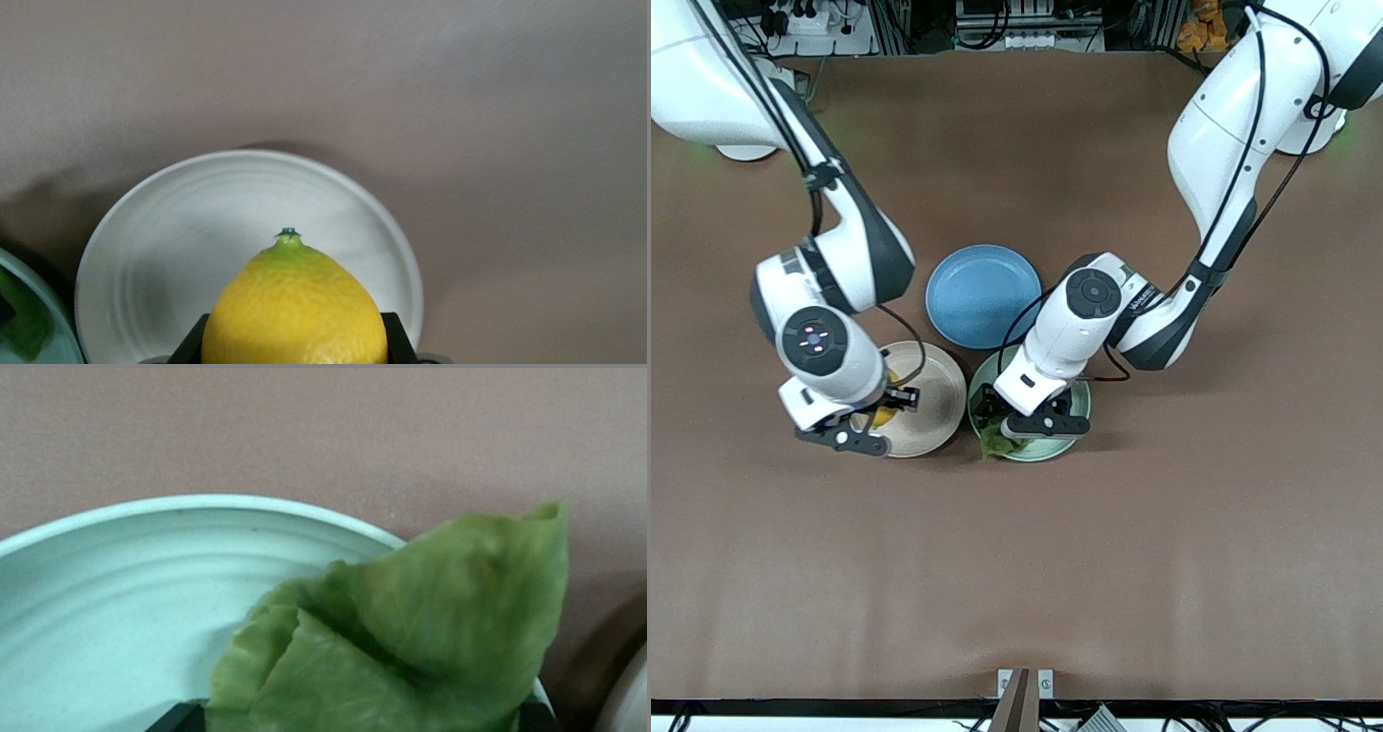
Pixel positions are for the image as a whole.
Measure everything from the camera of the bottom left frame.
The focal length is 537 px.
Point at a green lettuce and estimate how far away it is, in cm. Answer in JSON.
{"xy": [399, 692], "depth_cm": 13.9}
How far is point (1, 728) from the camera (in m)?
0.127
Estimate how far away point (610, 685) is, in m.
0.198
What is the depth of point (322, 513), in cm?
13.9
